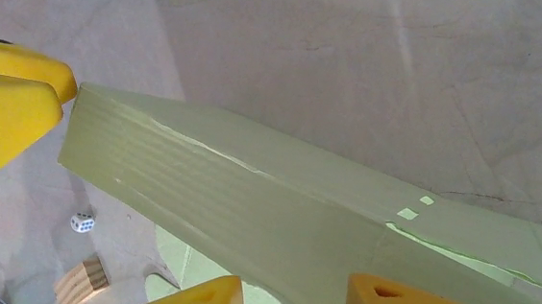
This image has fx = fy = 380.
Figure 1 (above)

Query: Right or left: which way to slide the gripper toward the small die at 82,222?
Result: My answer: left.
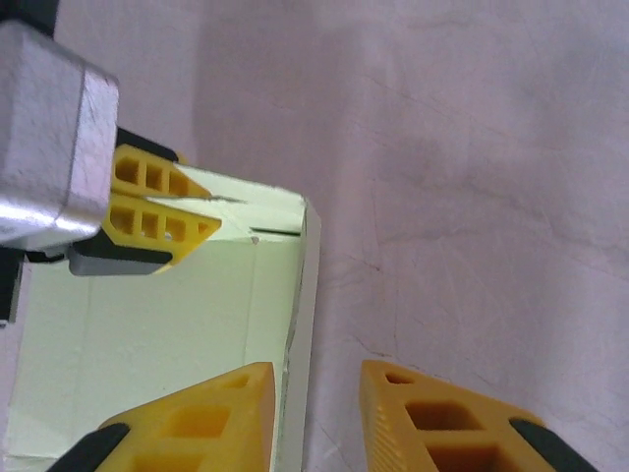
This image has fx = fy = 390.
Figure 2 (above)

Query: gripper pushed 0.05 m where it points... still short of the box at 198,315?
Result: Yes.
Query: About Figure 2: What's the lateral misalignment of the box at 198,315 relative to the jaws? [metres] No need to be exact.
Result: That's 0.07 m left.
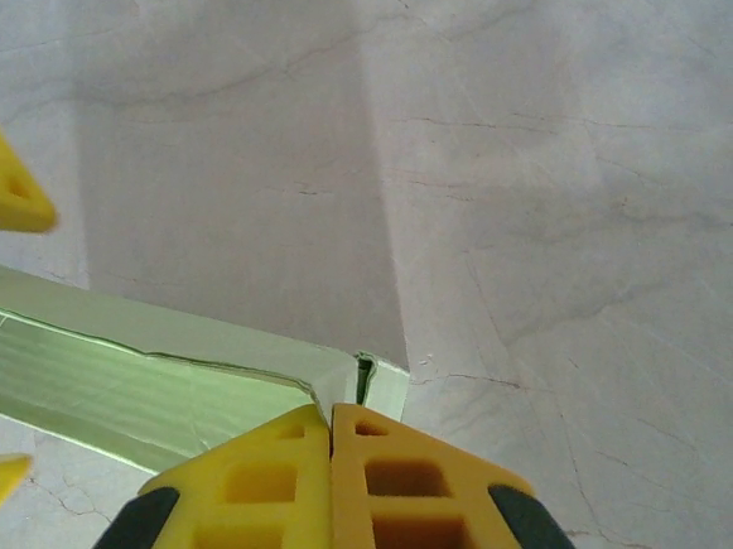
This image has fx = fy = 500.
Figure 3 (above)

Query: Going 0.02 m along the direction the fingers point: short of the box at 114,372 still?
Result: Yes.
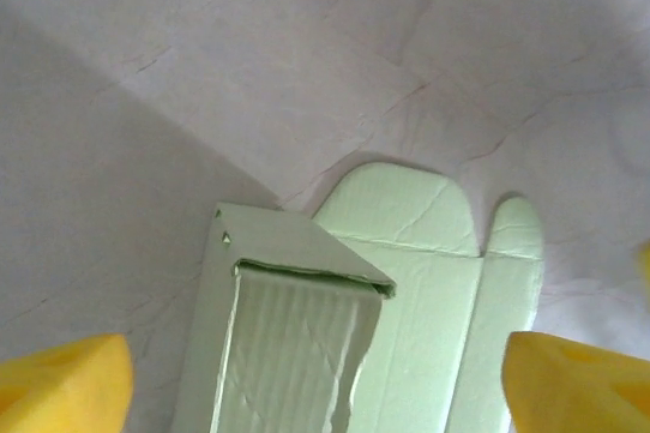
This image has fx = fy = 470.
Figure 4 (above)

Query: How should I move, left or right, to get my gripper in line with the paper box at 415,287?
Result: It's right for the paper box at 415,287.
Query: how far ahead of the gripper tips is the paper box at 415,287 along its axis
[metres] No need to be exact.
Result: The paper box at 415,287: 0.12 m.
